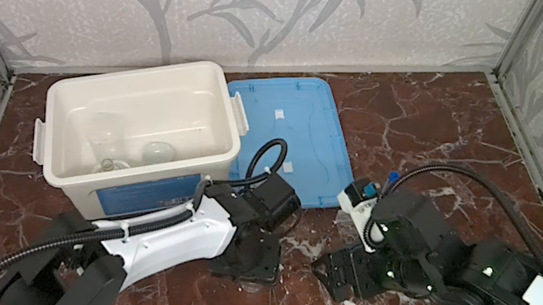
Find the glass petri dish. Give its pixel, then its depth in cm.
(159, 152), 106.9 cm
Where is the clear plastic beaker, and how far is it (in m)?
(103, 134), 1.018 m
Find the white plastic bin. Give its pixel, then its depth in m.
(134, 140), 1.127 m
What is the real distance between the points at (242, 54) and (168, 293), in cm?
59.0
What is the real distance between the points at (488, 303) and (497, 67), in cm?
88.9
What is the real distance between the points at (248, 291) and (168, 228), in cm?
39.8
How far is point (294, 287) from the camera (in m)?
0.908
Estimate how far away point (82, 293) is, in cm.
46.6
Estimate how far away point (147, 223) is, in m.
0.550
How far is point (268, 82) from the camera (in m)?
1.213
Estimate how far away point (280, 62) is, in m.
1.266
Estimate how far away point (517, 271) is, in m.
0.536
